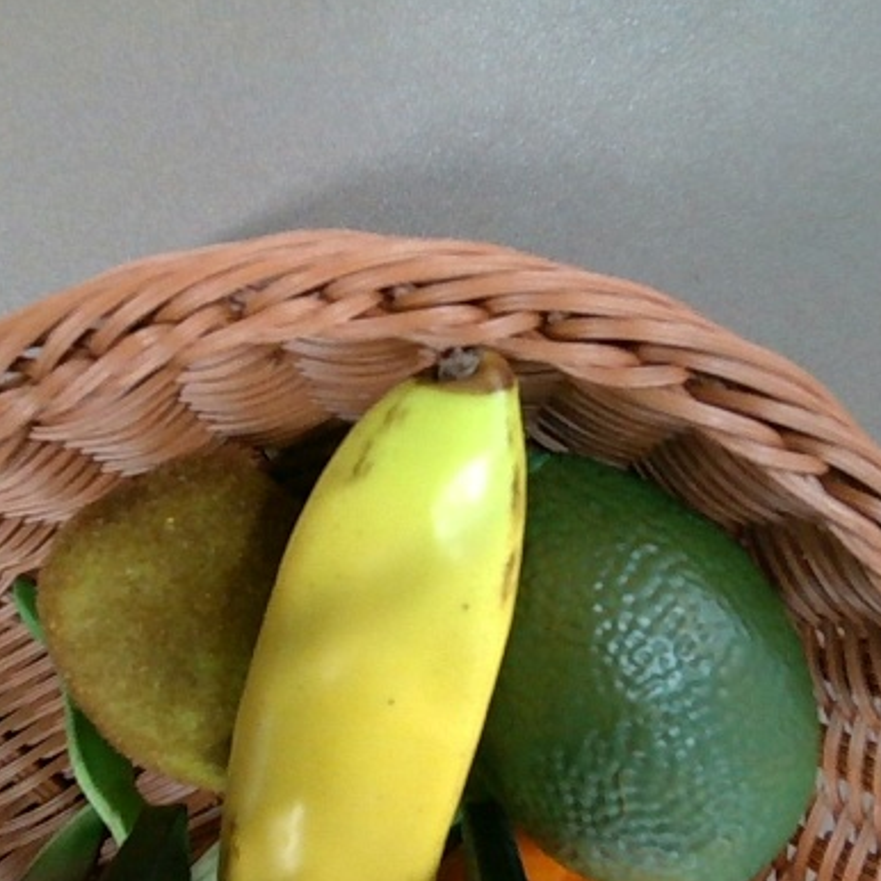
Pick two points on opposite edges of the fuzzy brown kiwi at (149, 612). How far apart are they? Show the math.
Real size ~ 5.5 cm
Edge pixels: (114, 742), (194, 454)
Size in the image = sqrt((194 - 114)**2 + (742 - 454)**2) = 299 px
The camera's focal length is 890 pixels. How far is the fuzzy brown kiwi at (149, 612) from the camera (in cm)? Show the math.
Distance = focal length * real size / size in the image = 890 * 5.5 / 299 = 16.4 cm
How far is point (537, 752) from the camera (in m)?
0.152
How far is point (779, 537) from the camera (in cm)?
16.0
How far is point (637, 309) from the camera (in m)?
0.127
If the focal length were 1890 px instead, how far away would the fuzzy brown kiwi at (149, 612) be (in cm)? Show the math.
Distance = focal length * real size / size in the image = 1890 * 5.5 / 299 = 34.8 cm
